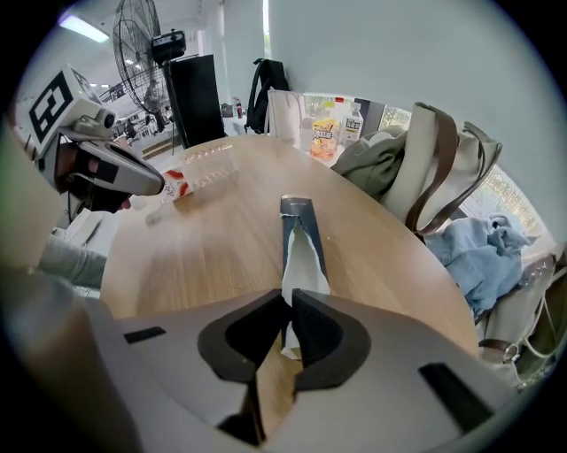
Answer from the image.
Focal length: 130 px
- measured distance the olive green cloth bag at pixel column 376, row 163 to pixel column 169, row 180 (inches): 15.6
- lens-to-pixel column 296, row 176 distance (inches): 10.4
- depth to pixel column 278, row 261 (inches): 5.8
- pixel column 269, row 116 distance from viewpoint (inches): 18.2
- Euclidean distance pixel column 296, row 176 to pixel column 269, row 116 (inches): 16.3
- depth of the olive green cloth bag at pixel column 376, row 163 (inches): 9.0
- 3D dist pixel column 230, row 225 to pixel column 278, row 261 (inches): 3.5
